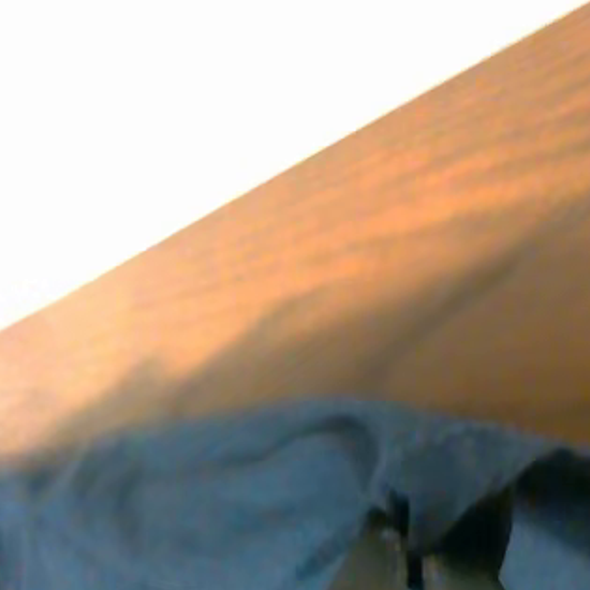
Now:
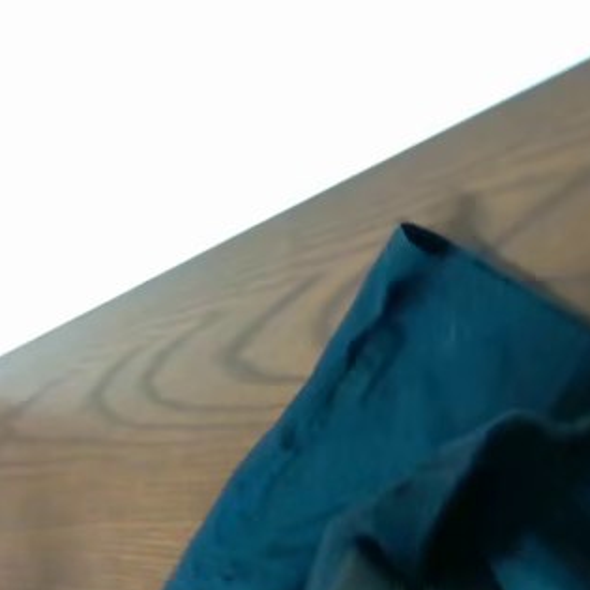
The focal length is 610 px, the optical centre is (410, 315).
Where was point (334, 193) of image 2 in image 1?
[186, 248]
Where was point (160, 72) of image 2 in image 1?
out of view
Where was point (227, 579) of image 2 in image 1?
out of view
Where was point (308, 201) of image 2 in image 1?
[154, 257]
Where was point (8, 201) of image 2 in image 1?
out of view
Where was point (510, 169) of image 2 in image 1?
[426, 221]
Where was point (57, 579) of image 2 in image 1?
out of view
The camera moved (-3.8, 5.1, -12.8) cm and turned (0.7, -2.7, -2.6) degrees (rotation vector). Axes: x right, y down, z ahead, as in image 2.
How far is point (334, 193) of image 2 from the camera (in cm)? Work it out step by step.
Same point in image 1: (186, 248)
Lens distortion: small
With the camera's turn undone = (186, 248) rotated by (-0.7, 2.7, 2.6) degrees = (221, 247)
Disparity in x = 221 - 334 = -113 px
Pixels from centre = 221 - 410 = -189 px
Depth = (focal length * move right - pixels from centre * move ahead) / disparity = (610 * (-3.8) - (-189) * (-12.8)) / (-113) = (-2318 - 2419.2) / (-113) = -4737.2 / (-113) = 41.9 cm
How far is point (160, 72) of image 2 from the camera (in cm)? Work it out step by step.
Same point in image 1: out of view, so can't triangulate
Estimated depth ~ 32.3 cm
